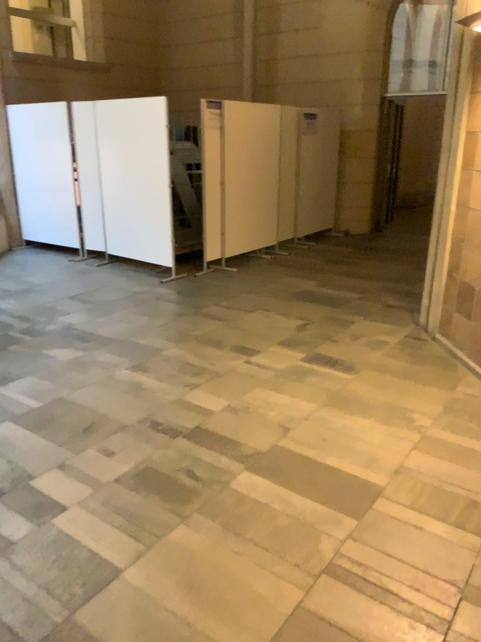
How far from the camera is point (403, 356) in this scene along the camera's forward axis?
3924 mm

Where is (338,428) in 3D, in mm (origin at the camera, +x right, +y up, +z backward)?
(551, -640, -2949)

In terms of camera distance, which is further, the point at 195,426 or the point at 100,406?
the point at 100,406

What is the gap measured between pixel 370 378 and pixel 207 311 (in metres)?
1.82

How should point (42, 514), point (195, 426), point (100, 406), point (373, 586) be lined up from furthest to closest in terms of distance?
point (100, 406)
point (195, 426)
point (42, 514)
point (373, 586)

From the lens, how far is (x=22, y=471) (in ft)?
8.30

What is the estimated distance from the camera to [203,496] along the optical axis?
2381 millimetres

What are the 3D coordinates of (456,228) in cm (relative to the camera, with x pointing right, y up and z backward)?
(162, 64, -395)

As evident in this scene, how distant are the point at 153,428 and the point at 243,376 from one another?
0.86 m

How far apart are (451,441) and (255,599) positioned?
1.48 m

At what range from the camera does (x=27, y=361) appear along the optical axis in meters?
3.80

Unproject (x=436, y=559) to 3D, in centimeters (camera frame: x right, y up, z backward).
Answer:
(76, -95, -204)

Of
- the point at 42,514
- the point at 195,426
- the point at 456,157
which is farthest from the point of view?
the point at 456,157

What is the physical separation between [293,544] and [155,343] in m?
2.29

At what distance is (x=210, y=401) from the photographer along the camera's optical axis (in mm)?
3232

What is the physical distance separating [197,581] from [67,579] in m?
0.48

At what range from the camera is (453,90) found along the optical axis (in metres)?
3.83

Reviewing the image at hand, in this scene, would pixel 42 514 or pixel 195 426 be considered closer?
pixel 42 514

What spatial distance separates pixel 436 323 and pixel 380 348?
0.56m

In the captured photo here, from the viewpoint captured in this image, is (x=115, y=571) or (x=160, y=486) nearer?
(x=115, y=571)

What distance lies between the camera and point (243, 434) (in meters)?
2.89

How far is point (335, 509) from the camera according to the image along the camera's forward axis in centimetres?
231

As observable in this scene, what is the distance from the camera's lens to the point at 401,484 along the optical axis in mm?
2484
